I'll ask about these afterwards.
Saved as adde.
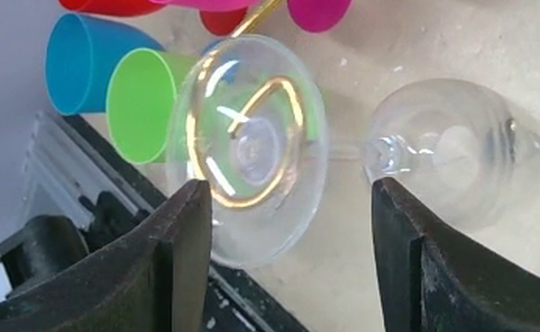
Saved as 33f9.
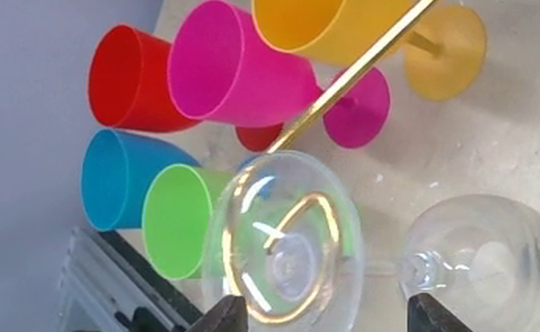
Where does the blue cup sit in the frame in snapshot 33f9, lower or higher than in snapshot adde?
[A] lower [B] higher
[A]
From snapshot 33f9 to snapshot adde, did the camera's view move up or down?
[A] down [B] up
[A]
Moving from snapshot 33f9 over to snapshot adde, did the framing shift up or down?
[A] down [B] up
[A]
